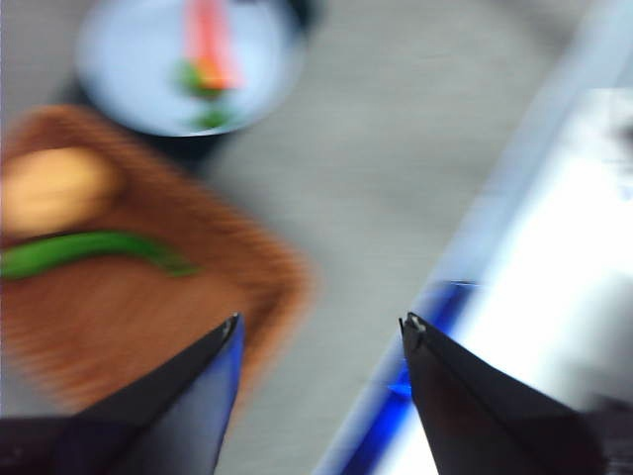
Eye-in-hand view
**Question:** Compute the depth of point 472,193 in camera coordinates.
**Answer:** Its depth is about 17.3in.

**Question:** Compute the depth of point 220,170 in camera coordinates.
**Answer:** Its depth is about 17.5in.

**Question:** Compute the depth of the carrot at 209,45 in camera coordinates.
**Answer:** Its depth is about 19.0in.

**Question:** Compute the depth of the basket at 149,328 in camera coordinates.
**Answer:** Its depth is about 15.6in.

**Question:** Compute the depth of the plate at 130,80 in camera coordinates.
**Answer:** Its depth is about 18.3in.

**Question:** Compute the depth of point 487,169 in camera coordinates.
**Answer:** Its depth is about 17.5in.

